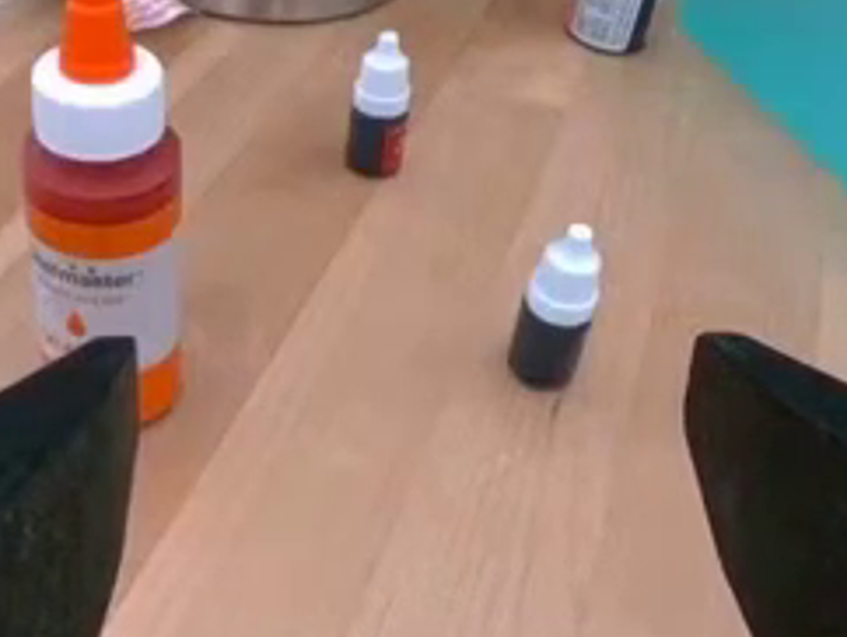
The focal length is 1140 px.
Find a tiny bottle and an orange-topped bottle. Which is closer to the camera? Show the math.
Tiny bottle: pixel (386, 71), depth ≈ 35.8 cm
Orange-topped bottle: pixel (106, 145), depth ≈ 23.3 cm
Compare the depths: 23.3 < 35.8
Closer: orange-topped bottle
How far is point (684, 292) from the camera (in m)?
0.346
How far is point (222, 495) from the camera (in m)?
0.272
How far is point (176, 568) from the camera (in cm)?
25.5
